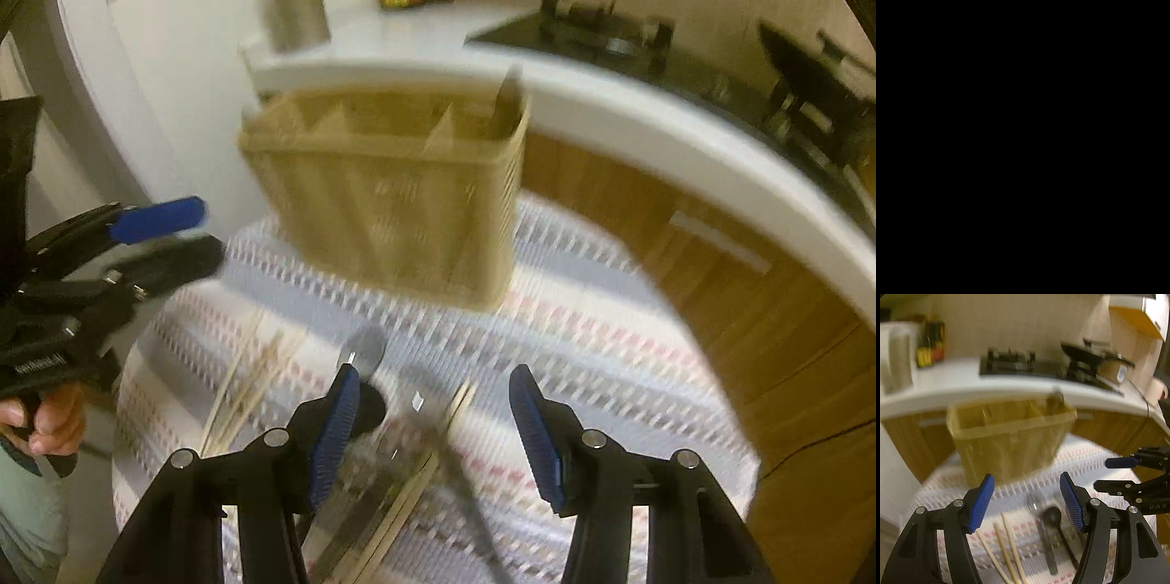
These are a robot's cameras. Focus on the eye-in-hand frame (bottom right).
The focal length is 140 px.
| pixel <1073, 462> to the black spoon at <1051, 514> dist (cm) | 15.4 |
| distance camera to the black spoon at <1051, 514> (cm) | 20.7 |
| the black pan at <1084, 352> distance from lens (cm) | 53.3 |
